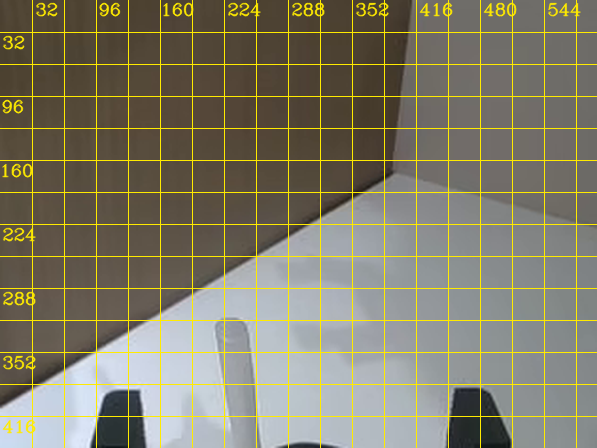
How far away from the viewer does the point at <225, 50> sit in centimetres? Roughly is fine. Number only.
56
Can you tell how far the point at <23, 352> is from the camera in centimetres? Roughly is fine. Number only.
47
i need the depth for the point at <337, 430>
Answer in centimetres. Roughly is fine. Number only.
46
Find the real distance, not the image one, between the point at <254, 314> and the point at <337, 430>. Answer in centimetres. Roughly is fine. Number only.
14
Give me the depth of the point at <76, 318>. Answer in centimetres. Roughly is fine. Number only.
50
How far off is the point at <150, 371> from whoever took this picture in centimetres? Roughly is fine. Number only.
51
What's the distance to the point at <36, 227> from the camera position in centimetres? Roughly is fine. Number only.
45
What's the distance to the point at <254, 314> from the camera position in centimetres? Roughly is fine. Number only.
58
